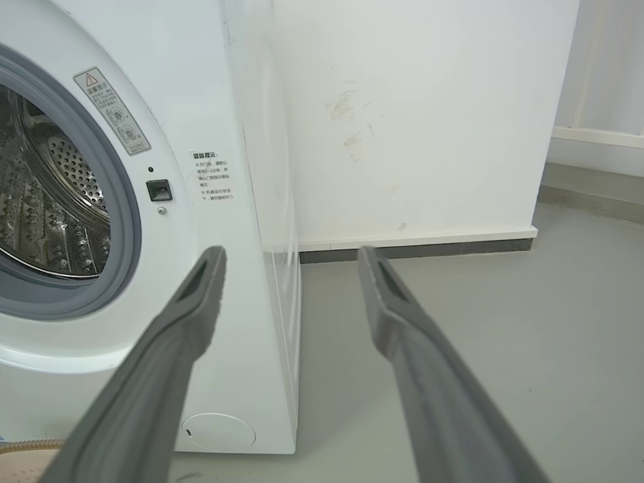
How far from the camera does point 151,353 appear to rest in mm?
69

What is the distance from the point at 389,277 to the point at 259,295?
0.296 metres

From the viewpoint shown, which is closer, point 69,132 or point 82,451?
point 82,451

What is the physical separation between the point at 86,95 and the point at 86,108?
1.3 cm

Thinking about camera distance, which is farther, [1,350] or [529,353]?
[529,353]

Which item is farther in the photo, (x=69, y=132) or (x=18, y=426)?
(x=18, y=426)

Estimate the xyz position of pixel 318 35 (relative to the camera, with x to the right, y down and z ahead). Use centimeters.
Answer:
(-0.8, -49.3, 79.0)

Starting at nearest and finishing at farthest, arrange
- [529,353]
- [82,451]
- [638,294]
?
[82,451]
[529,353]
[638,294]

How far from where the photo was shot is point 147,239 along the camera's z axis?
1.192ft

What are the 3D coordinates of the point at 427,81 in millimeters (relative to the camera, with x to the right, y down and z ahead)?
(258, -397, 848)

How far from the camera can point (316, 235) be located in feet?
3.460

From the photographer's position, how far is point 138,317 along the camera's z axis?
1.383 ft

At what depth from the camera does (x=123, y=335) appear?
17.15 inches

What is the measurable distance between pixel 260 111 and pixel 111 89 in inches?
6.36

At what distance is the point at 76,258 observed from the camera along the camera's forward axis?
26.08 inches

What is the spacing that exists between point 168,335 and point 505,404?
71.7 cm

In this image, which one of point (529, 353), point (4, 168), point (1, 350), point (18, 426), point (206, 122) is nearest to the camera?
point (206, 122)

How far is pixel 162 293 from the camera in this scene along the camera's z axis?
1.311ft

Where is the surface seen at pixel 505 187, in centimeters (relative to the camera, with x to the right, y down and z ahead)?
(50.7, -15.1, 98.4)

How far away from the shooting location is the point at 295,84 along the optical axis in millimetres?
841

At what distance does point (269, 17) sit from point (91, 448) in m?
0.627

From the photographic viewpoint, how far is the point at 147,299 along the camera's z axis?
40.6 centimetres

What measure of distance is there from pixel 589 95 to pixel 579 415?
1.210 m
